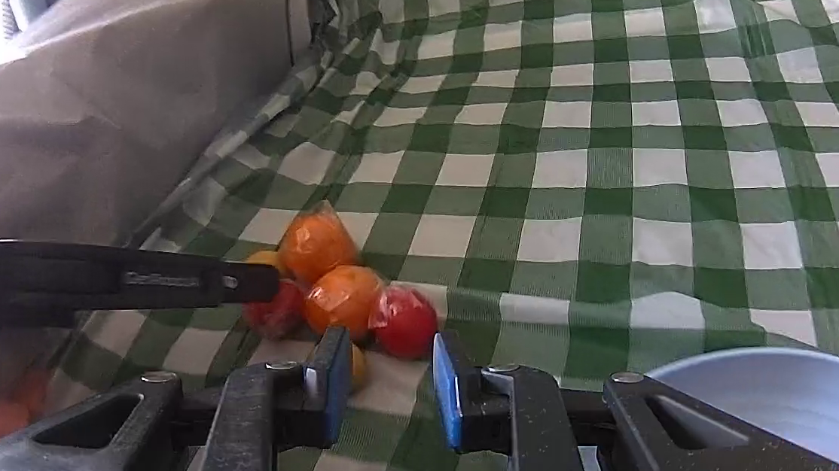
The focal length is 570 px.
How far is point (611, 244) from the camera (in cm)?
28.2
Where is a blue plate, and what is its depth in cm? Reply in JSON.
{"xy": [831, 405], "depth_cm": 15.9}
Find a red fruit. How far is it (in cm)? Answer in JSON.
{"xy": [404, 327], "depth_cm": 25.5}
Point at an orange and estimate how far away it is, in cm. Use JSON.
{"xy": [342, 296], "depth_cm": 26.6}
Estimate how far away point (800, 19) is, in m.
0.351
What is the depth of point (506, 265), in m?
0.294
